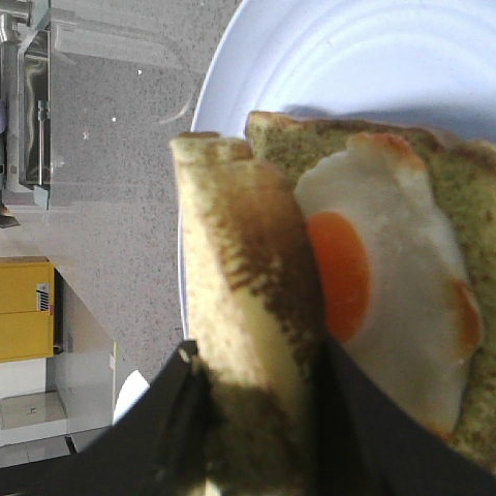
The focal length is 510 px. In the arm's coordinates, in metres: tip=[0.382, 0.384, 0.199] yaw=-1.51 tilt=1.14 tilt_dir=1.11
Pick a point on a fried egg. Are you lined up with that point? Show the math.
Fried egg: pixel (385, 280)
Spot straight below the gripper: (376, 363)
Error right in the picture ≈ 0.004 m
Error up in the picture ≈ 0.021 m
Picture right, in the arm's axes = (cos(yaw), sin(yaw)) = (cos(-1.51), sin(-1.51)) = (0.061, -0.998)
Picture up, in the arm's axes = (-sin(yaw), cos(yaw)) = (0.998, 0.061)
Move = error right × picture right + error up × picture up = 0.004 × (0.061, -0.998) + 0.021 × (0.998, 0.061) = (0.021, -0.003) m
Goal = tip + move = (0.382, 0.384) + (0.021, -0.003) = (0.403, 0.381) m
Length of the move = √(0.021² + (-0.003)²) = 0.021 m
Lined up (within 0.02 m)? 0.021 ≥ 0.02, so no
